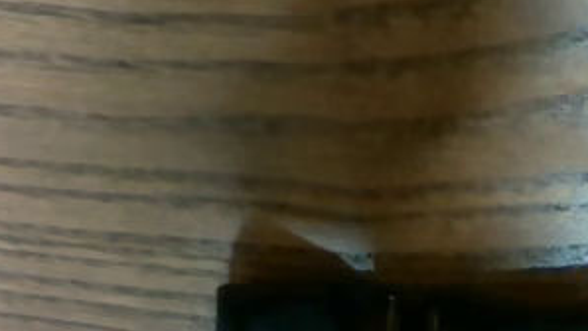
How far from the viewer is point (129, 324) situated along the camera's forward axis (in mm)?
116

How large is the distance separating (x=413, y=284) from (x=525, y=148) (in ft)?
0.09

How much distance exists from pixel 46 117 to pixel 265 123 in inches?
1.34

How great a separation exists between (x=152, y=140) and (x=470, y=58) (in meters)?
0.05

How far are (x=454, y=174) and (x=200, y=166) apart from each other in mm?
37

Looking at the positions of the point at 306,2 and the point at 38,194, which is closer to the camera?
the point at 306,2

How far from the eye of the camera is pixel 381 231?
9.5 centimetres

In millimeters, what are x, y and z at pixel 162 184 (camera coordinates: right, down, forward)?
(-19, 3, 102)

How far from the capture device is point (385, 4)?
0.08 metres

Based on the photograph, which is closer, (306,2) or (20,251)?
(306,2)

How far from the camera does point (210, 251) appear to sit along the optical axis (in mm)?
105

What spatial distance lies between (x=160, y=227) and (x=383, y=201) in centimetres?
3.6

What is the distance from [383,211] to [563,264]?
1.06 inches

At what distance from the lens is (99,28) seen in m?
0.10

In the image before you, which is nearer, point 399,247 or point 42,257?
point 399,247

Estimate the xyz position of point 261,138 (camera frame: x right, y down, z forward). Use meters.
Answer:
(-0.004, -0.004, 0.094)

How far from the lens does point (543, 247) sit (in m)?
0.09

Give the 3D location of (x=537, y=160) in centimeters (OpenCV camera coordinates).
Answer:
(3.3, 0.0, 8.3)

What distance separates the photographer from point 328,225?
0.10 metres

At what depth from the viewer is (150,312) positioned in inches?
4.47

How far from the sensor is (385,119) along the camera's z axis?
8.7 cm
